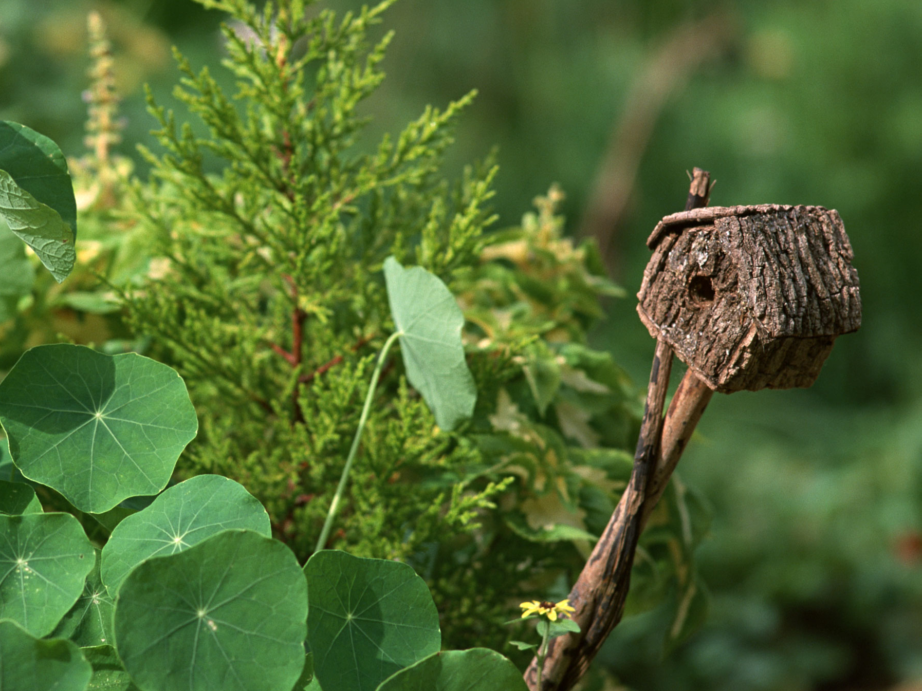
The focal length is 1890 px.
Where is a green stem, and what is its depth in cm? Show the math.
Location: (355, 443)
Edge pixels: (319, 549), (397, 330)
Size in pixels = sqrt((397 - 319)^2 + (549 - 330)^2) = 232 px
Actual size ≈ 8.6 cm
Distance = focal length * actual size / size in pixels = 1890 * 8.6 / 232 = 70.1 cm
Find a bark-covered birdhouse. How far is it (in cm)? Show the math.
Location: (751, 292)
Edge pixels: (640, 291), (857, 295)
Size in pixels = sqrt((857 - 640)^2 + (295 - 291)^2) = 217 px
Actual size ≈ 7.5 cm
Distance = focal length * actual size / size in pixels = 1890 * 7.5 / 217 = 65.3 cm
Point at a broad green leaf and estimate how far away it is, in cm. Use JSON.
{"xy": [10, 172], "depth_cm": 67.5}
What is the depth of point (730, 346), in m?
0.647
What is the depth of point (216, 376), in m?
0.775
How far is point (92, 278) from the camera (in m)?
0.845
